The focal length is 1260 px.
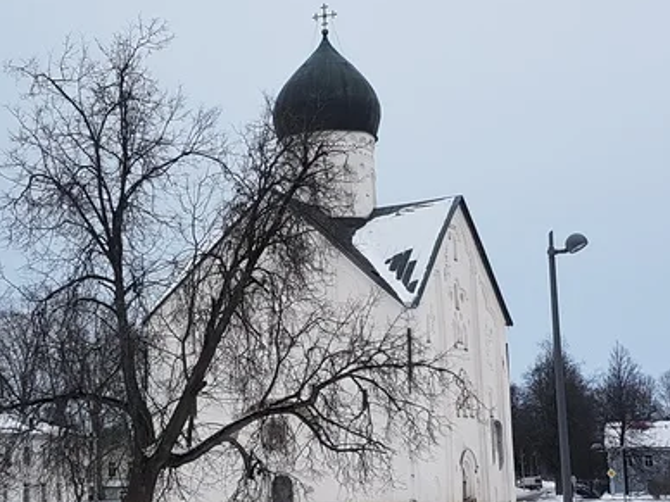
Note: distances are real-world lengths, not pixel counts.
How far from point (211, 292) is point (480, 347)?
3557 centimetres

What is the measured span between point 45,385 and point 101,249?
272 centimetres

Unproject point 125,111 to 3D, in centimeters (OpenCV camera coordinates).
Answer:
(-391, -261, 2339)

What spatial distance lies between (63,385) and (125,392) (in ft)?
3.91

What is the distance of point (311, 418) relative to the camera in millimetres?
23266

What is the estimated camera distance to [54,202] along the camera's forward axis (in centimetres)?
2295

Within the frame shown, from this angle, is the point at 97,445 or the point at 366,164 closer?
the point at 97,445

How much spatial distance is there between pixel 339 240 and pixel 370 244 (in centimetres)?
2919

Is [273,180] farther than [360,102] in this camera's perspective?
No

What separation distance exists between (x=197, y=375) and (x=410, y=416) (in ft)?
14.0

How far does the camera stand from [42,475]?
23.3 metres

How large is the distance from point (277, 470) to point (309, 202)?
8.84 m

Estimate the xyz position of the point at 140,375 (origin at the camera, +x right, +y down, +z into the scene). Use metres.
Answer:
(-3.72, 2.38, 24.00)

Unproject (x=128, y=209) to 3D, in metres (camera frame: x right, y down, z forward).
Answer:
(-3.86, -0.78, 23.42)

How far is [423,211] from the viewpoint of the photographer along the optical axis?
55995 mm

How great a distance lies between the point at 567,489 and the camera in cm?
2168

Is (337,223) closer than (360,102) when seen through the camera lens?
Yes

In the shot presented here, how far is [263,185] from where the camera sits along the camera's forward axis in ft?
76.3

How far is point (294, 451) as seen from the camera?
89.5 ft

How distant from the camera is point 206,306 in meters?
24.0

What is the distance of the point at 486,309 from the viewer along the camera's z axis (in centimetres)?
5991
